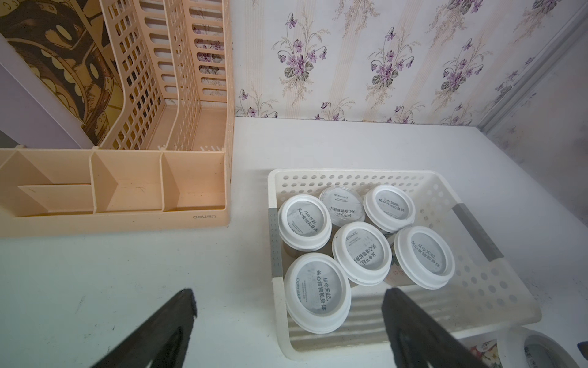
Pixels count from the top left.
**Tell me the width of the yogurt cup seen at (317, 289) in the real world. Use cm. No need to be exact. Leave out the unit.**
7

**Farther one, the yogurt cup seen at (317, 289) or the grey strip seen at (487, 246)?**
grey strip

